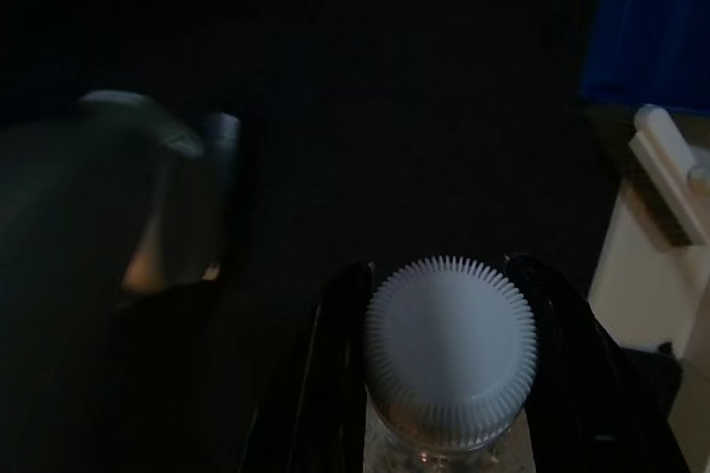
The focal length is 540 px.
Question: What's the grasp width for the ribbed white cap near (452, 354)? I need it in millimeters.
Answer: 24 mm

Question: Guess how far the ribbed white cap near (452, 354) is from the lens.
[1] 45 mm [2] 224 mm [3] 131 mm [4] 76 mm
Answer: [4] 76 mm

